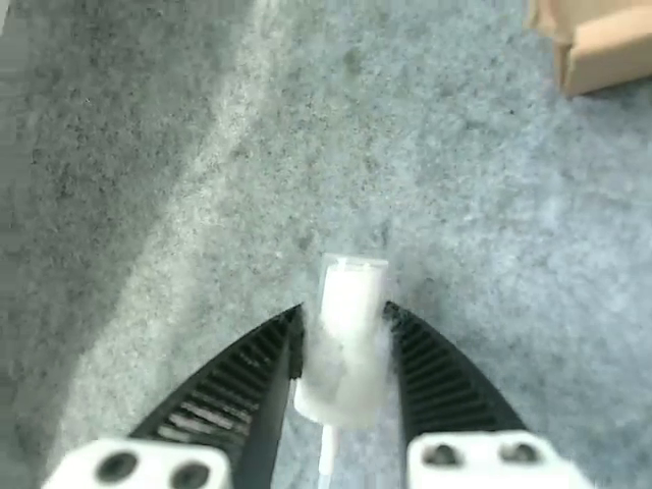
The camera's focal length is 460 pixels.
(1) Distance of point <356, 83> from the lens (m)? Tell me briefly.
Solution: The camera sees point <356, 83> at a depth of 0.141 meters.
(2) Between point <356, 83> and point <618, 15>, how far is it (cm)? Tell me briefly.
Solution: The Euclidean distance from point <618, 15> to point <356, 83> measures 7.5 centimeters.
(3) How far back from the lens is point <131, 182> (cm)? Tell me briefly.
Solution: The camera sees point <131, 182> at a depth of 18.2 centimeters.
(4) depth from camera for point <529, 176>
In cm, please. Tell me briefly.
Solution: The distance between the lens and point <529, 176> is 12.4 centimeters.
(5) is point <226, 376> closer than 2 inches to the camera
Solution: No.
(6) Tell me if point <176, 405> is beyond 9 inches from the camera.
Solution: No.
